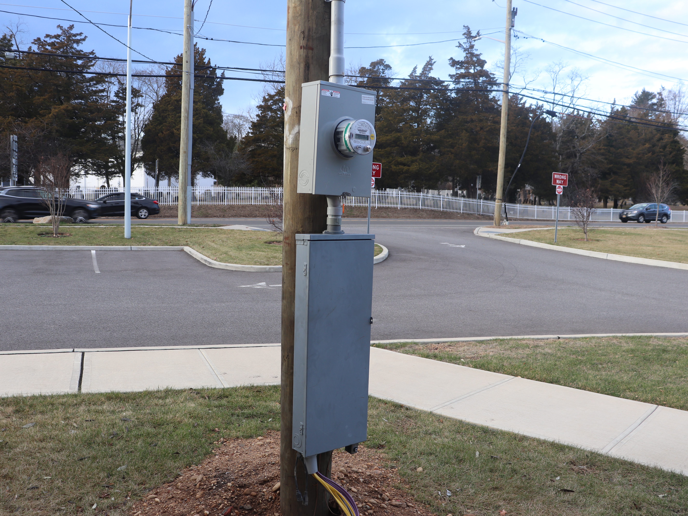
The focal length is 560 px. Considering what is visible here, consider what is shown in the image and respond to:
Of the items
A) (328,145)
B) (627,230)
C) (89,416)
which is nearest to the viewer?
(328,145)

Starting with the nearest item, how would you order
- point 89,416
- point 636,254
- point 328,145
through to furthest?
point 328,145
point 89,416
point 636,254

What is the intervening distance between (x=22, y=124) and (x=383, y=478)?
4058cm

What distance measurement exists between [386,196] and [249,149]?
1143cm

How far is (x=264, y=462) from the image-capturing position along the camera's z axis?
3597 millimetres

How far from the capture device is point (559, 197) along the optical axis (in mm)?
40532

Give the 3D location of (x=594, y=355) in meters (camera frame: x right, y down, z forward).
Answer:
(2.99, 1.16, 6.73)

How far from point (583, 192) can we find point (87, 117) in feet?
112

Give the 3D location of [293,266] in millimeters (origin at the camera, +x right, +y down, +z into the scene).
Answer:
(-263, 45, 2875)

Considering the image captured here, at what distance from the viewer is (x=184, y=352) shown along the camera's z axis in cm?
636

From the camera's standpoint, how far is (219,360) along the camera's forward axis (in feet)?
19.9

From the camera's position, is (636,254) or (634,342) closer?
(634,342)

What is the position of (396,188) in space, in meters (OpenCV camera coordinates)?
(4.51, -6.01, 48.47)

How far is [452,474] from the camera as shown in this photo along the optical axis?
3.62 meters

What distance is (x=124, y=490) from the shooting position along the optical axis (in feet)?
10.6

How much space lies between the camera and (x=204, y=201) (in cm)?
3724

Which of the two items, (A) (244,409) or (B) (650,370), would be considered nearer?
(A) (244,409)

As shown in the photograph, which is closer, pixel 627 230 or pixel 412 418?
pixel 412 418

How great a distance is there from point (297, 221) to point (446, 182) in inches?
2355

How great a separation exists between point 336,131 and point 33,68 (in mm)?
27885

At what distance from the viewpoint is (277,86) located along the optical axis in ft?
159

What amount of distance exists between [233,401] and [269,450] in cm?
102

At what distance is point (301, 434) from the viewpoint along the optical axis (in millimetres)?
2749
